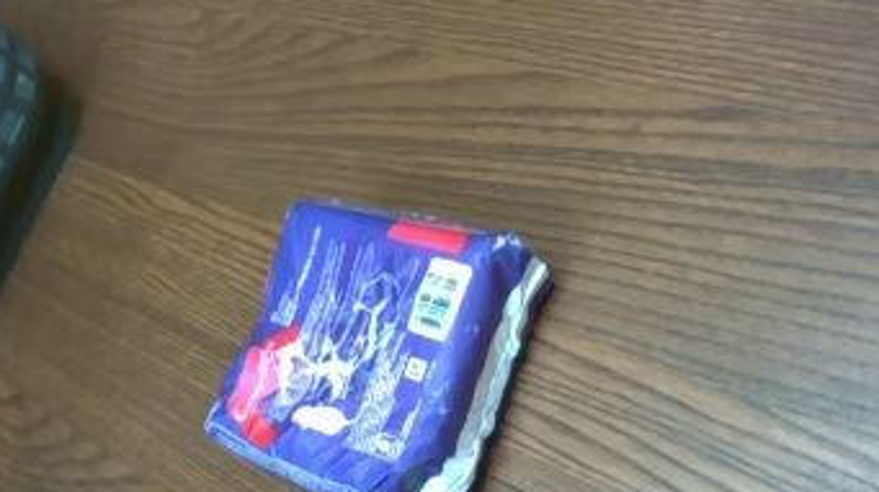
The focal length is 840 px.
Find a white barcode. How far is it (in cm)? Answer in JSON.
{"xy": [444, 282], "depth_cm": 34.9}
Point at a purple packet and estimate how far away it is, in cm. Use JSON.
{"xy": [369, 374], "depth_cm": 35.6}
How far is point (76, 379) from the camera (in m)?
0.53
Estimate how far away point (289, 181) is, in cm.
48.6
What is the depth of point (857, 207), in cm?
33.5
